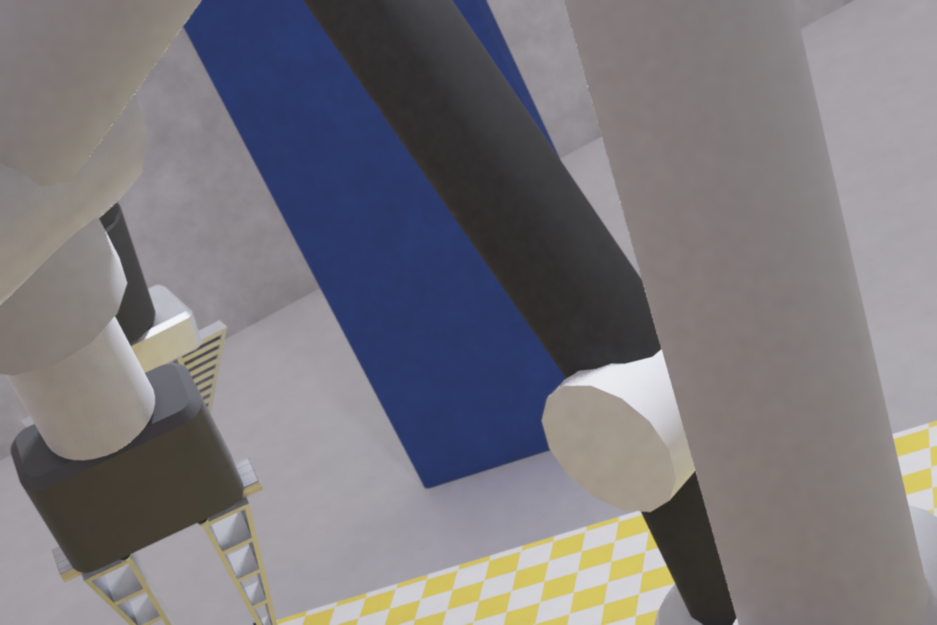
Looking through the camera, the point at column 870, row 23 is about 391 centimeters away.
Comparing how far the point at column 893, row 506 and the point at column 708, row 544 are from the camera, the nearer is the point at column 893, row 506.
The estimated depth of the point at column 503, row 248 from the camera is 101 centimeters.
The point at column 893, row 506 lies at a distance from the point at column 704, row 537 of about 31 centimeters.
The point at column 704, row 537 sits 105 centimeters from the camera.
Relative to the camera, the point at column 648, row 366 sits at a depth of 101 centimeters.
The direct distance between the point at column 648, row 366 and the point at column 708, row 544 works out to 10 centimeters.
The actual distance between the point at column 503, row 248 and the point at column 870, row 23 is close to 303 centimeters.
